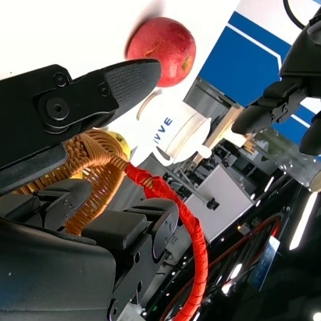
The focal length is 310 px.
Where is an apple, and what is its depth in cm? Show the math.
Position in the image: (161, 49)
Edges: (137, 26), (189, 72)
Apparent size = sqrt((189 - 137)^2 + (72 - 26)^2) = 69 px
Actual size: about 8.0 cm
Depth = focal length * actual size / apparent size = 310 * 8.0 / 69 = 35.9 cm
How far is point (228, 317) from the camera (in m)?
4.451
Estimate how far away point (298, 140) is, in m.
1.142
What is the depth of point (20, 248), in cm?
6.6
